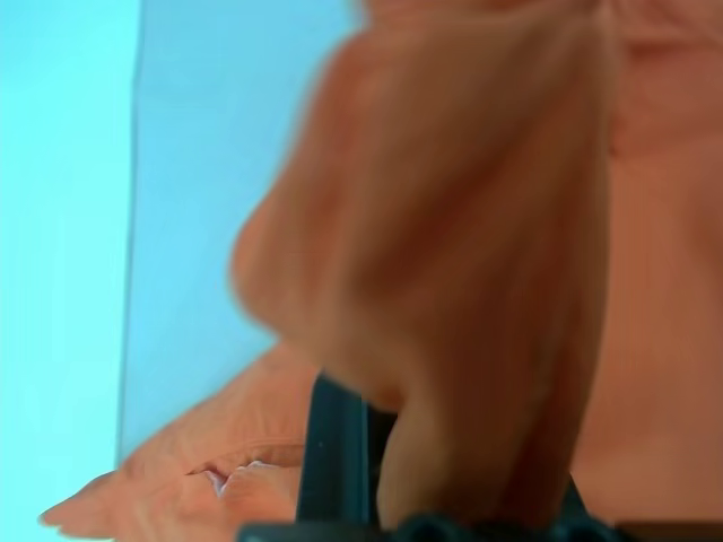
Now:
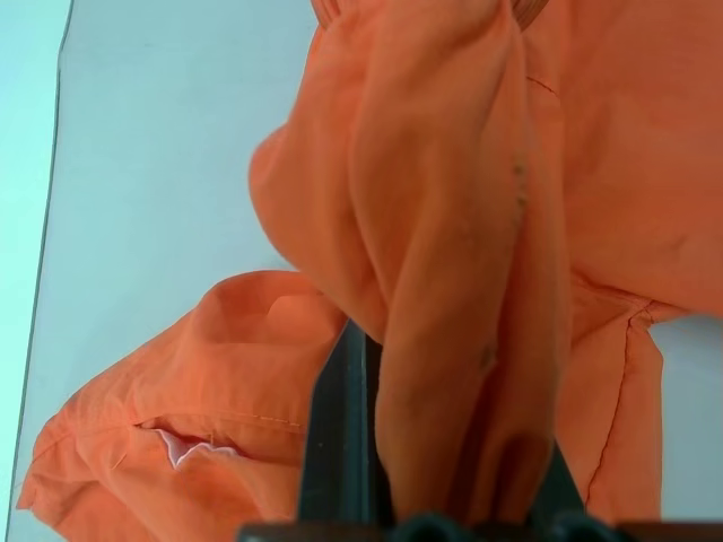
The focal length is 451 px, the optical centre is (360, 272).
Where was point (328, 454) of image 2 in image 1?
on the gripper
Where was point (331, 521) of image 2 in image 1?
on the gripper
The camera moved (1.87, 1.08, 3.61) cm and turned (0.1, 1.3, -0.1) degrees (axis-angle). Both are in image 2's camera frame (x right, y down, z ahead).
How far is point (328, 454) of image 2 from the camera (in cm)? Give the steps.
Same point in image 1: it moves with the camera, so can't triangulate
Depth ≈ 6.7 cm
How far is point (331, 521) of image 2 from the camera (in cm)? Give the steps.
Same point in image 1: it moves with the camera, so can't triangulate
Depth ≈ 6.1 cm
